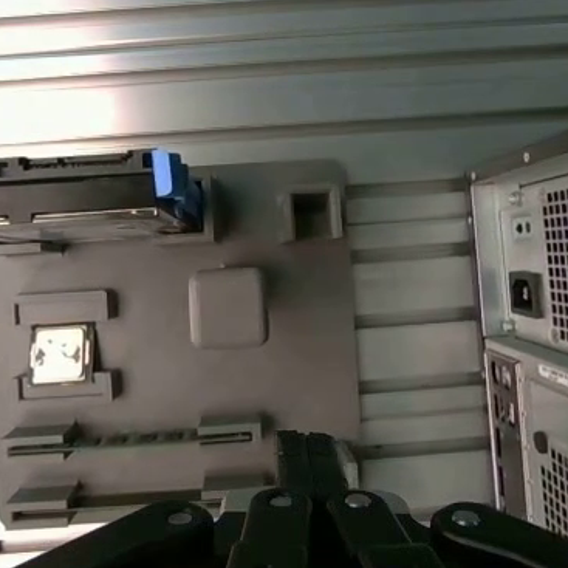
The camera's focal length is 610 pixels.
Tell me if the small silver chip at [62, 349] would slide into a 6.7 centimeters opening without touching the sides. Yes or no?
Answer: Yes.
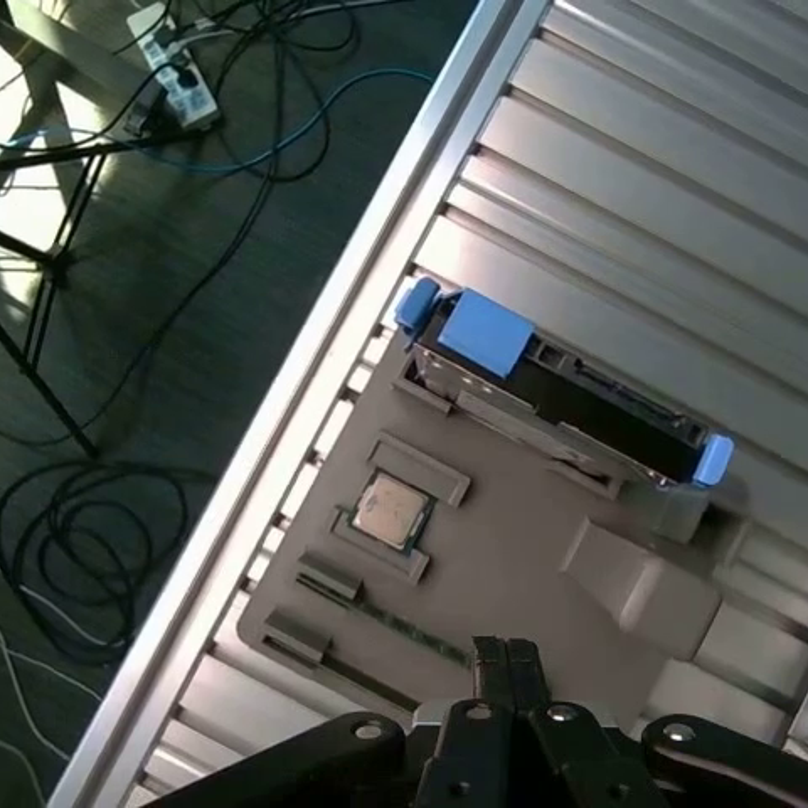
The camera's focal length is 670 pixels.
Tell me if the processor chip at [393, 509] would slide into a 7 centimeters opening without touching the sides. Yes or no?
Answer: Yes.
